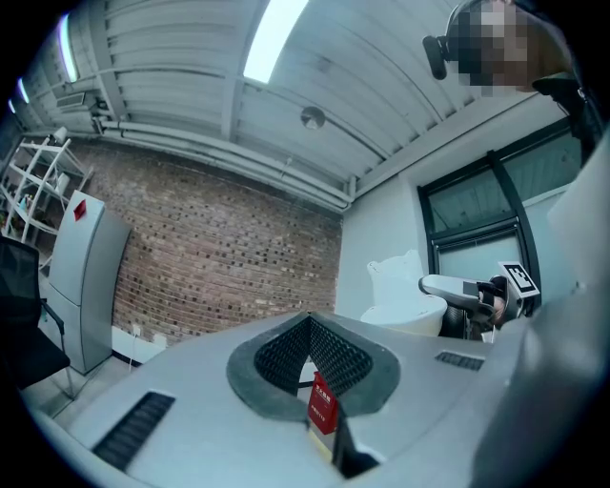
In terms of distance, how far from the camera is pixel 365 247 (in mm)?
1662

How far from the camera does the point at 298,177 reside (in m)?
1.598

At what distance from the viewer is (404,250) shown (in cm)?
118.5

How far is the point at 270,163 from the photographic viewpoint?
140.2 centimetres

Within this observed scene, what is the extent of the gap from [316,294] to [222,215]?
146.1 cm

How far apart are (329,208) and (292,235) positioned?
0.752m

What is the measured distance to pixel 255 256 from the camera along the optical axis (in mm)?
1531

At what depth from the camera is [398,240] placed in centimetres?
126.9

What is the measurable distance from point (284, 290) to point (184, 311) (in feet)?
3.555

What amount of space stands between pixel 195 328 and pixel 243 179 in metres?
1.761

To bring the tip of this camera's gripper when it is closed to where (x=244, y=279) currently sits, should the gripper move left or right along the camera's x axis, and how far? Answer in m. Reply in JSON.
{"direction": "left", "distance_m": 0.664}

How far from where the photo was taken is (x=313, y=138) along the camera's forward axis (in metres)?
1.426

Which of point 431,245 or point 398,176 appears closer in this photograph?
point 431,245

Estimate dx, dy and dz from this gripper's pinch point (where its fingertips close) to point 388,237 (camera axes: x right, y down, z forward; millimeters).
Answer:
(855, -99, 1288)

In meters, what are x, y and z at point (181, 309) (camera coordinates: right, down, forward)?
(-1.225, 0.661, 1.070)

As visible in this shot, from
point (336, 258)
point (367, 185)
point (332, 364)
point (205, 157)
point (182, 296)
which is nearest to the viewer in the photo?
point (332, 364)

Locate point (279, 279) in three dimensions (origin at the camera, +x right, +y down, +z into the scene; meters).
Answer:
(-0.306, 0.431, 1.594)

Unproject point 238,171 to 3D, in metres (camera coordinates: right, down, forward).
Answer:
(-0.844, -0.886, 1.589)

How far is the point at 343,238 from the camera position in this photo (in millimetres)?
2099

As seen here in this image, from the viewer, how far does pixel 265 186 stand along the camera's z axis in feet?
5.766

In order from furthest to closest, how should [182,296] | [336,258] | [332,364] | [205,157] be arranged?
[336,258]
[205,157]
[182,296]
[332,364]

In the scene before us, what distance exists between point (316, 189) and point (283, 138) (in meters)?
0.729

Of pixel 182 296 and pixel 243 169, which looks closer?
pixel 182 296

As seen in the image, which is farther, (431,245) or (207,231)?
(207,231)

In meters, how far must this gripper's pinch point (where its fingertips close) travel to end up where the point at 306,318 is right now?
0.015

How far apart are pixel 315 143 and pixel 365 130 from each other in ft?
1.876

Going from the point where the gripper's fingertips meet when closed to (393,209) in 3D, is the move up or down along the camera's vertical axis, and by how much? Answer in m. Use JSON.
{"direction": "up", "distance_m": 0.414}
